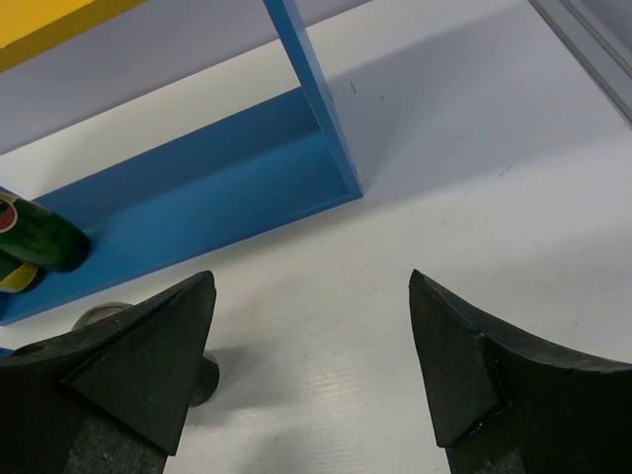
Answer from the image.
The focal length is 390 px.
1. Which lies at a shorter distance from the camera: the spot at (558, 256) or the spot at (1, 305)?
spot at (558, 256)
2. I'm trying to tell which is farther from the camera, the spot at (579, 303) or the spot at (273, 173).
spot at (273, 173)
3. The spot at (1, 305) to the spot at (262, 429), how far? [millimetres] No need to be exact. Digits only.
408
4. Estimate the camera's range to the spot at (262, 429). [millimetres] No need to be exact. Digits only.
354
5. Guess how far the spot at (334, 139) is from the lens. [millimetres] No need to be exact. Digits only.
346
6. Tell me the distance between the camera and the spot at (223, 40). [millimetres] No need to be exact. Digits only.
588
